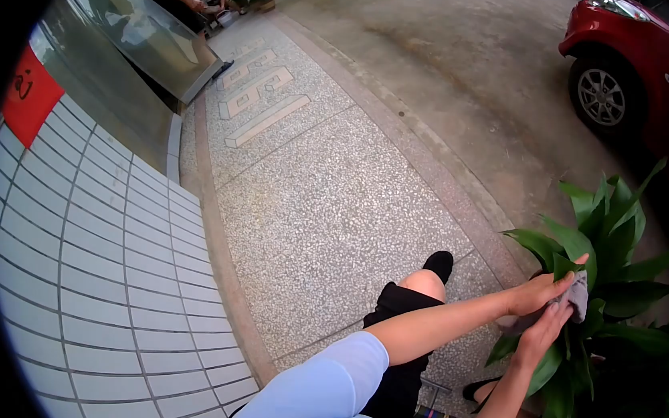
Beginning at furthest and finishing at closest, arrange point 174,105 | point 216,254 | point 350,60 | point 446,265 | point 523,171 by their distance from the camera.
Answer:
point 174,105 > point 350,60 > point 216,254 > point 523,171 > point 446,265

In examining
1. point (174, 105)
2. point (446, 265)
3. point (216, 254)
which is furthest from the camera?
point (174, 105)

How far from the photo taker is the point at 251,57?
1.712 metres

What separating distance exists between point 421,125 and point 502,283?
0.755 m

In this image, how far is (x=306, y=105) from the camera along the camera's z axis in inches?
50.28

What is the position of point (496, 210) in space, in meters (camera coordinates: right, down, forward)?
(0.614, 0.004, 0.791)

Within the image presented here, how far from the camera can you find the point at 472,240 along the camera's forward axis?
0.773 metres

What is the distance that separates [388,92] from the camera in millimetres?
1157

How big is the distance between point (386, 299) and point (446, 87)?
118.7 centimetres

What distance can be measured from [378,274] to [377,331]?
53.0cm

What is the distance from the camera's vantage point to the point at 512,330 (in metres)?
0.301

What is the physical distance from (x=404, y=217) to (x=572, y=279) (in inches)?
27.52

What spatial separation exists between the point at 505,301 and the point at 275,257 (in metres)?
0.858

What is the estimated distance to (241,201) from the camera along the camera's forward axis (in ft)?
3.725

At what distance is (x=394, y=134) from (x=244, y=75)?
128.0 cm

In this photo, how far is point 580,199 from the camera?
34.4 centimetres

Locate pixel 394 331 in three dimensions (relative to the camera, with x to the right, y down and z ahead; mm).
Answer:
(80, 171, 302)

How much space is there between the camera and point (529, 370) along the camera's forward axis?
0.665 ft

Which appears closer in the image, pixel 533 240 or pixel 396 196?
pixel 533 240

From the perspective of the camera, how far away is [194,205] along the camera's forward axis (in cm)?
110.3

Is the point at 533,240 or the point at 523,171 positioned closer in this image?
the point at 533,240

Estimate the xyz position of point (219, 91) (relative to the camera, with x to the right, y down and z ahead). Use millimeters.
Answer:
(-935, -914, 1630)
